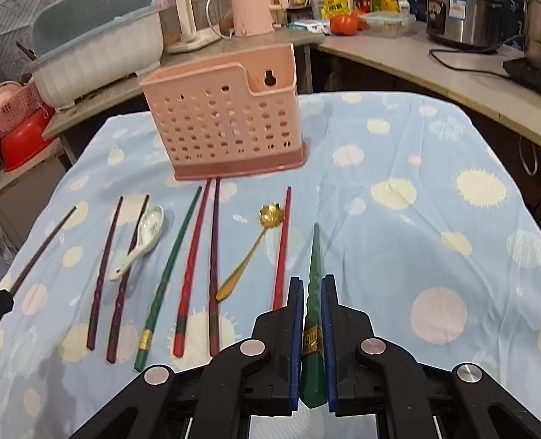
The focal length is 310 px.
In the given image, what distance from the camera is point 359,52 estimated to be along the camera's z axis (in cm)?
69.7

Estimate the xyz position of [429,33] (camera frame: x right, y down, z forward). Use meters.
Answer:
(0.468, -0.576, 0.733)

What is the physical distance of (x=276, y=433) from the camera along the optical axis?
0.180m

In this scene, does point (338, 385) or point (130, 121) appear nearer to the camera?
point (338, 385)

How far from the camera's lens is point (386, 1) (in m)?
0.874

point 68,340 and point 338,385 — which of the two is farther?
point 68,340

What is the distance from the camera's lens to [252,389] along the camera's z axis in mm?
68

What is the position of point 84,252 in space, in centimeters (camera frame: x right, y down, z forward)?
(-24.7, 4.4, 35.5)

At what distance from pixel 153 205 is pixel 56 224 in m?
0.186

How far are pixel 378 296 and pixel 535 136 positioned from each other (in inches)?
15.38

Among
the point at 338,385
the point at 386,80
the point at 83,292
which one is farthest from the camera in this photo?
the point at 386,80

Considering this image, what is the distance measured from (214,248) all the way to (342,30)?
2.812 ft

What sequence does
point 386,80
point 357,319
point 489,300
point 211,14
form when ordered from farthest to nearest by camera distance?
point 211,14
point 386,80
point 489,300
point 357,319

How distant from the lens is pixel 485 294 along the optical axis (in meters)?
0.204

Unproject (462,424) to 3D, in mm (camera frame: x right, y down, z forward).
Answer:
(40, 46, 47)

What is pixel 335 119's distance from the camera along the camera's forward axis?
458 millimetres

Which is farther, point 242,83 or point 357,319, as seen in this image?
point 242,83

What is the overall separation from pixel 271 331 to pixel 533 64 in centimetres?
77.4

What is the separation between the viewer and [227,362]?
0.237 feet

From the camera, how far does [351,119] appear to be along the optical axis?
448 mm

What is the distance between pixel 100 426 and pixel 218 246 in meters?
0.273

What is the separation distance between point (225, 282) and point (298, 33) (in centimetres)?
85.2

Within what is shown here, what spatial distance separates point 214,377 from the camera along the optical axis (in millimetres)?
67
